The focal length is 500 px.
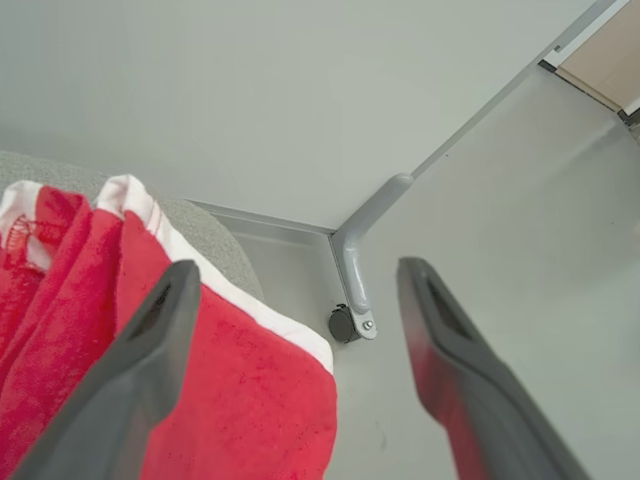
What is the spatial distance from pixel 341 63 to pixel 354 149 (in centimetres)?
13.7

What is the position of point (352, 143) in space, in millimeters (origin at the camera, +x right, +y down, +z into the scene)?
(44, -132, 684)

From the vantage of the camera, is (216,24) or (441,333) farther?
(216,24)

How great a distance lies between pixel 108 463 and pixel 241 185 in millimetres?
650

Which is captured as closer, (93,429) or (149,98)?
(93,429)

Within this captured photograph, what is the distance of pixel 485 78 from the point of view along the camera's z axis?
64.1 cm

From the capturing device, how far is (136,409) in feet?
0.247

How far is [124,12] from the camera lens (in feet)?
1.537

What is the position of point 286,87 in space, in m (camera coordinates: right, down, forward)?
(-0.040, -0.183, 0.591)

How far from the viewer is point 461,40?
593 mm

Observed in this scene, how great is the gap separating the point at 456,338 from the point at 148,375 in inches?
2.06

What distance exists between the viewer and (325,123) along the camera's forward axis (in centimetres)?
64.5

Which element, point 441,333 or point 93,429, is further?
point 441,333

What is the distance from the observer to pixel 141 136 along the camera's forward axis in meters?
0.594

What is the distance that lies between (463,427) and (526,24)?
2.051 ft

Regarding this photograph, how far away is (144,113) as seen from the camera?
0.569m

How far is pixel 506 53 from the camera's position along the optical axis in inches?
24.47
